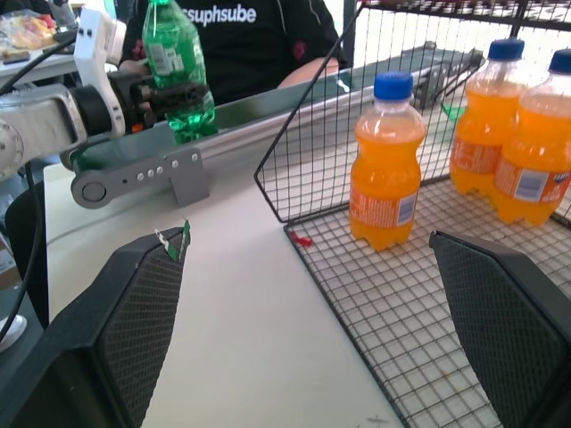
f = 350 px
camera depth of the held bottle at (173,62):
38.5 cm.
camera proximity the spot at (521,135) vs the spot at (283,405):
The spot at (283,405).
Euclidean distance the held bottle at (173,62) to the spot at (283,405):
35.2 cm.
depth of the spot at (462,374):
23.9 cm.
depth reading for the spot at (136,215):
42.6 cm.
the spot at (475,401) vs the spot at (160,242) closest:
The spot at (160,242).
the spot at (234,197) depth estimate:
44.0 cm.
